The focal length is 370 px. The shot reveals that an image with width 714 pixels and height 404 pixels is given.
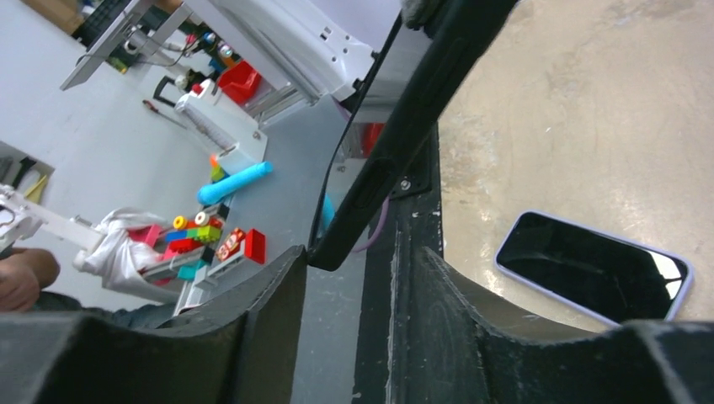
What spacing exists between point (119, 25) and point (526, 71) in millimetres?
1017

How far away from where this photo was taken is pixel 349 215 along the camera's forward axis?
13.2cm

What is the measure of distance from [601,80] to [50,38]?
3070 millimetres

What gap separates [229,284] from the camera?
2.165ft

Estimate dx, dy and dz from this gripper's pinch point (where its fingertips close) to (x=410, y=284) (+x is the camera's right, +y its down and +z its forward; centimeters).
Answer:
(5.8, 6.6, 29.2)

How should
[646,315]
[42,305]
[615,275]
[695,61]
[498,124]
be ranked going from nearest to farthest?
1. [646,315]
2. [615,275]
3. [695,61]
4. [498,124]
5. [42,305]

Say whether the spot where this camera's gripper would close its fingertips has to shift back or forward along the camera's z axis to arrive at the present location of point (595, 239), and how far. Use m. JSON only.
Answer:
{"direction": "forward", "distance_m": 0.185}

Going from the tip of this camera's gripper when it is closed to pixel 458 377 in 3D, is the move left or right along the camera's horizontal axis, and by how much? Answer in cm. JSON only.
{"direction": "right", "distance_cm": 2.2}

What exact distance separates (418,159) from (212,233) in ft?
1.54

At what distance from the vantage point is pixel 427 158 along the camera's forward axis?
524 mm

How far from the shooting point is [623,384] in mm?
34

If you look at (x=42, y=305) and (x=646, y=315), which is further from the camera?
(x=42, y=305)

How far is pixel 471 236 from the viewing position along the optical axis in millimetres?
427

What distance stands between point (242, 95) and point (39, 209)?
2.171 feet

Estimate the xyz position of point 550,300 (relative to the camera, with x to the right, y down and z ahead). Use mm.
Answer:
(176, 88, 342)

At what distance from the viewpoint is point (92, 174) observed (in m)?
2.23

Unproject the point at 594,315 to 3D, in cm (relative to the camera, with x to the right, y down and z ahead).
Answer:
(19.4, 9.1, 30.5)

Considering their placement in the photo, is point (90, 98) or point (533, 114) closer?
point (533, 114)

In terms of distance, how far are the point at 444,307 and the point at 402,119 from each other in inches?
2.22

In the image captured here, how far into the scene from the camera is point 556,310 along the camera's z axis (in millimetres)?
335

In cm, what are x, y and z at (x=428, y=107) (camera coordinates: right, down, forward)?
(1.9, -2.9, 10.8)

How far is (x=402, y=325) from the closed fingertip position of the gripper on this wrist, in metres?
0.29

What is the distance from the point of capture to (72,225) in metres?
0.83

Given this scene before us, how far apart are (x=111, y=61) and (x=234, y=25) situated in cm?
241.9

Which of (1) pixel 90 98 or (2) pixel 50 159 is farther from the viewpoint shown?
(1) pixel 90 98

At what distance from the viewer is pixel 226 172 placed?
845mm

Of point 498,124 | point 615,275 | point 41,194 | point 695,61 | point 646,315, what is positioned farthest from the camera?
point 41,194
